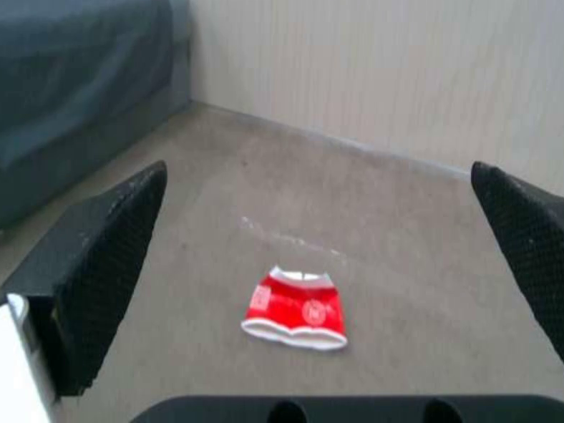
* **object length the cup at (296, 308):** 15.7 cm
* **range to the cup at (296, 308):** 58.5 cm
